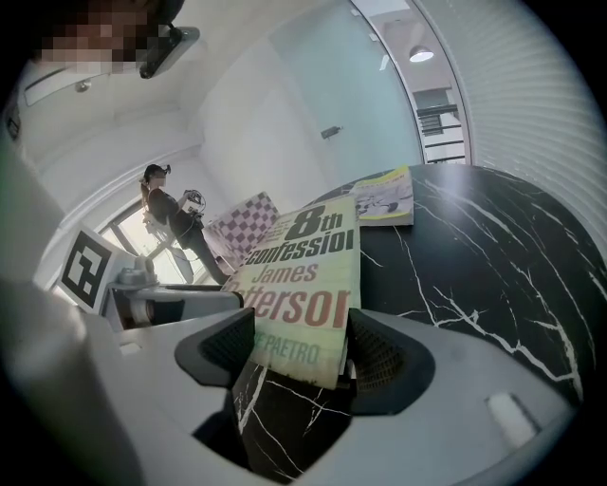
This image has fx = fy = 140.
Figure out whether the point at x=323, y=116 or the point at x=209, y=158 is nearer the camera.
the point at x=323, y=116
distance camera the point at x=356, y=261
Use cm. Roughly is fine.
11 centimeters
Between the point at x=356, y=261 and the point at x=292, y=118, how far is it, in cm? Roughly is fine.
172 centimeters
camera to the point at x=299, y=138 longer than camera to the point at x=295, y=169?
no
